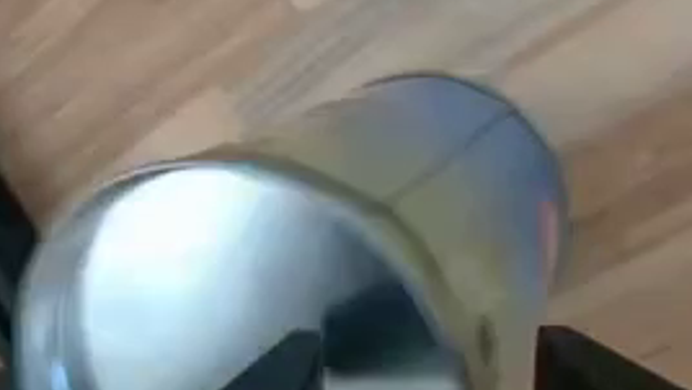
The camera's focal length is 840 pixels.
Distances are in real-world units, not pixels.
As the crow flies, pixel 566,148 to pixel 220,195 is 10 centimeters.
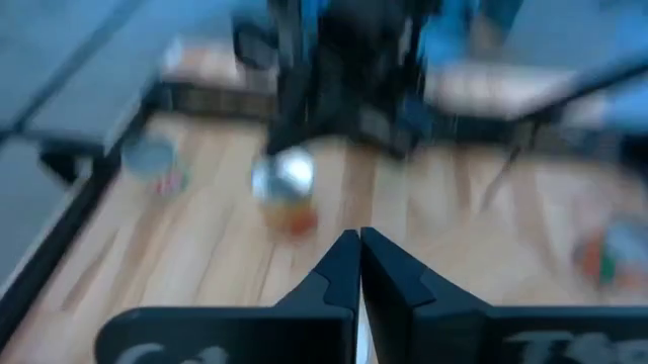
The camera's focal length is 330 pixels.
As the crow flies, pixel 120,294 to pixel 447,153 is 46 centimeters.
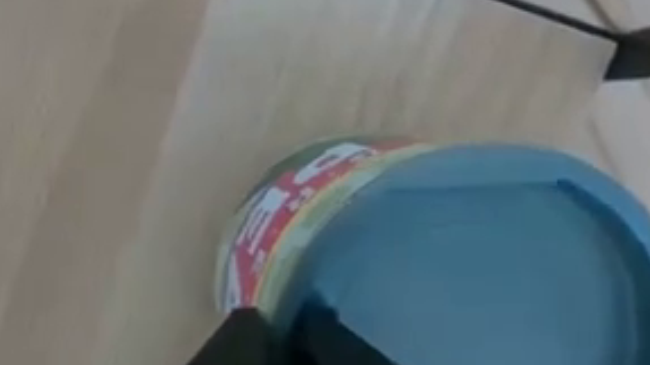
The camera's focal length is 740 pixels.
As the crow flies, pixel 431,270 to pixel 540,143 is 7 centimeters.
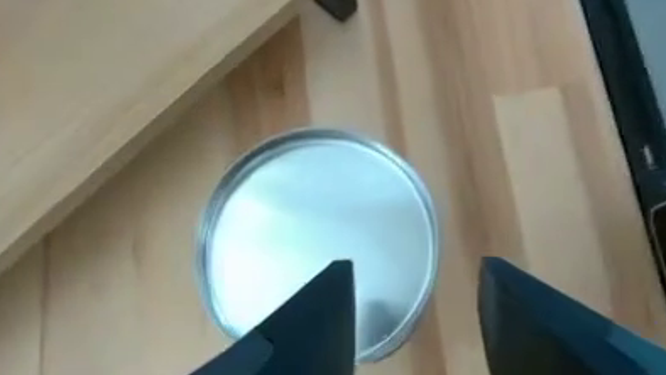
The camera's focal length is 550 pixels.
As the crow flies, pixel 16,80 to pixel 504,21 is 23 centimeters.
